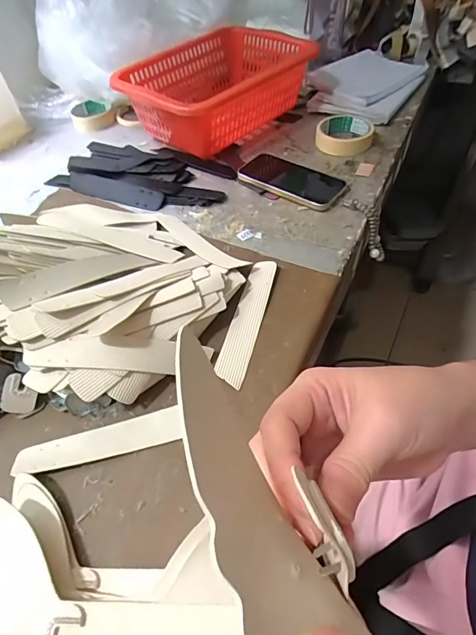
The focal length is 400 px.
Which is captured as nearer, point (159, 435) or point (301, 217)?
point (159, 435)

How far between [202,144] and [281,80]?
17.2 centimetres

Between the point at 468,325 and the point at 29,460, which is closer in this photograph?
the point at 29,460

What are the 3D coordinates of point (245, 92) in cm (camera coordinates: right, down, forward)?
(1.1, -34.7, 60.9)

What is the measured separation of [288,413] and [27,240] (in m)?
0.38

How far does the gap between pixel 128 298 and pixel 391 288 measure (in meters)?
1.12

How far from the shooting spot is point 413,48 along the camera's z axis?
2.867 feet

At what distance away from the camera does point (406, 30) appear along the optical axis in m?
0.85

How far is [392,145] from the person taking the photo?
2.177 ft

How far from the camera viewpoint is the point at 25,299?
1.214ft

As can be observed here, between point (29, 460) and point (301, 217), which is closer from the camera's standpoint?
point (29, 460)

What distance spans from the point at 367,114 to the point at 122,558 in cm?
74.2

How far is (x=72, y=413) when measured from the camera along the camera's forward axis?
0.38 m

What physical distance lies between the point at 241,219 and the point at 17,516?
43.1cm

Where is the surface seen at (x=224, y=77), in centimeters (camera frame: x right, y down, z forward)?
(-2.8, -49.3, 81.3)

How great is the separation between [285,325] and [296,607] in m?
0.32

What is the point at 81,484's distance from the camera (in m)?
0.35

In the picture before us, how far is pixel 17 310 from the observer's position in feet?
1.19

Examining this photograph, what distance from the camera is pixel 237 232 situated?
1.795ft

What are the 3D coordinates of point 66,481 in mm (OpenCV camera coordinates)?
(-151, 145, 348)

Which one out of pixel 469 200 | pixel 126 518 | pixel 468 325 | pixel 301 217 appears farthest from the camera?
pixel 469 200

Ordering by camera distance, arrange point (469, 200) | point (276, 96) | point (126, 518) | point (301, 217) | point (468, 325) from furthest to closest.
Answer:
point (469, 200) → point (468, 325) → point (276, 96) → point (301, 217) → point (126, 518)

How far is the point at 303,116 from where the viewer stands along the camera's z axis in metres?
0.74
